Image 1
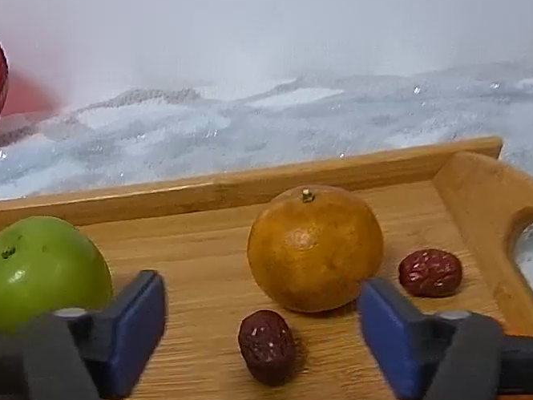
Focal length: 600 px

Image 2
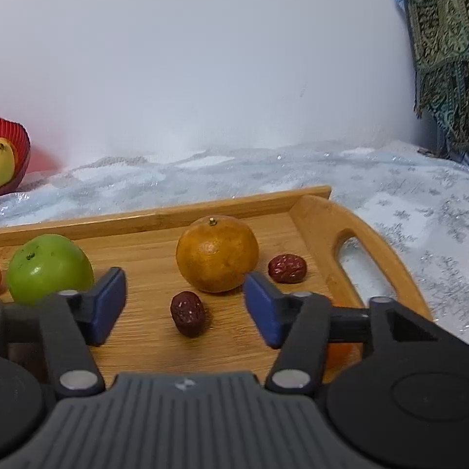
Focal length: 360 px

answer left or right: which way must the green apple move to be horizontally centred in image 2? right
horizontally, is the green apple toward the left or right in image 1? left
